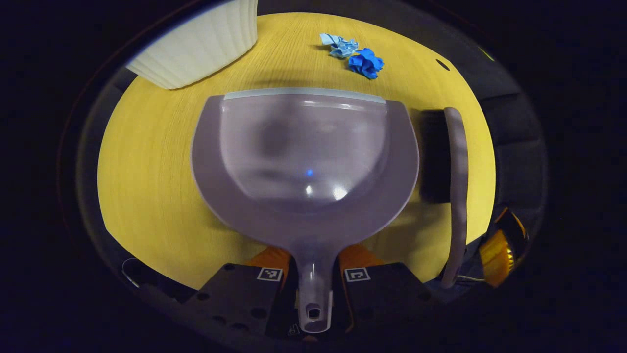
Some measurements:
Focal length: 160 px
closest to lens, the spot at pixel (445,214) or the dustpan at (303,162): The dustpan at (303,162)
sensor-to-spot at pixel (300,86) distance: 6.5in
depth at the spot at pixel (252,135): 5.9in
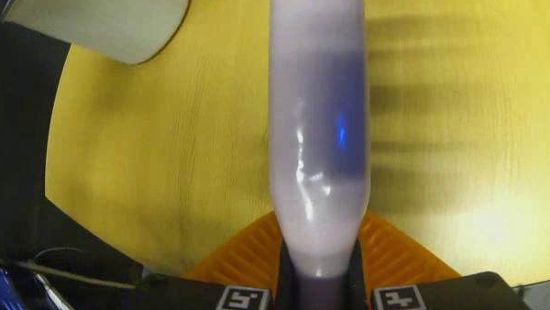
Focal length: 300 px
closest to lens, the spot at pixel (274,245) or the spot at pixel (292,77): The spot at pixel (292,77)
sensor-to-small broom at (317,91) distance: 3.4in
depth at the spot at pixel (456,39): 5.3in
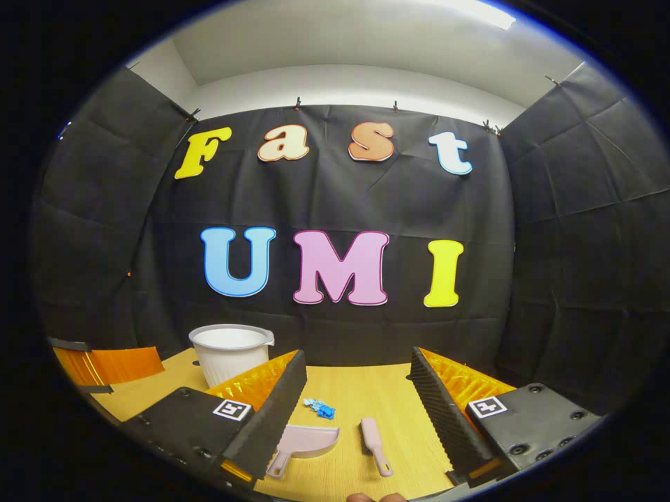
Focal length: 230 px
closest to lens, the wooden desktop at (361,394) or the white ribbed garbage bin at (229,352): The white ribbed garbage bin
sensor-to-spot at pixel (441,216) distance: 32.9in
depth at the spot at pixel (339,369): 29.4in
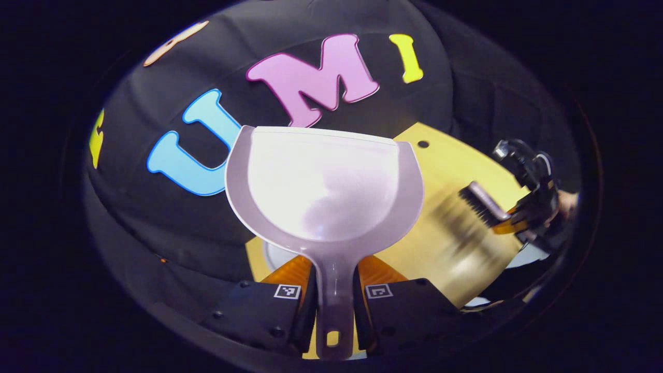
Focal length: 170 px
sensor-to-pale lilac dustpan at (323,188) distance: 6.4in
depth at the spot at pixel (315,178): 6.4in
